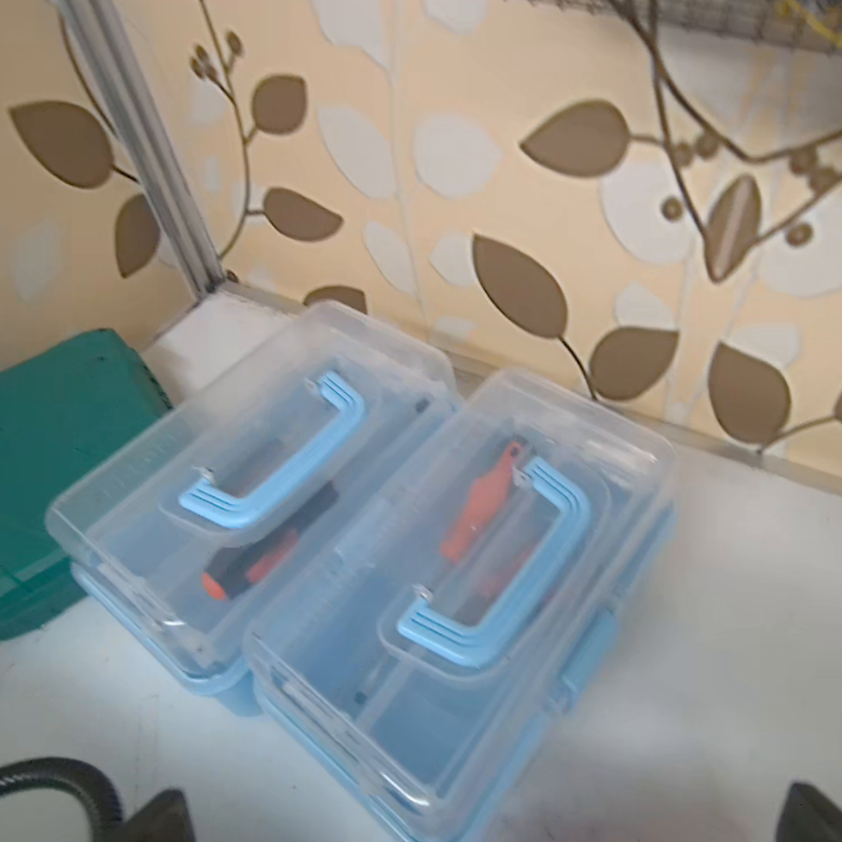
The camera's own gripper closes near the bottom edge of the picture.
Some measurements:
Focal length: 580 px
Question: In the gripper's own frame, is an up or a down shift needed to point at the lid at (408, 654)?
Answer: Down

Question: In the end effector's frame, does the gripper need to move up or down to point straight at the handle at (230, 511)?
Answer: Down

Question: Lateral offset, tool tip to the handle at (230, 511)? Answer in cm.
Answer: 14.8cm left

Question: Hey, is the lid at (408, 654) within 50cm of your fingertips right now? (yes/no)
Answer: Yes

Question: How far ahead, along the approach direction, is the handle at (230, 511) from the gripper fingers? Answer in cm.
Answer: 25.8cm

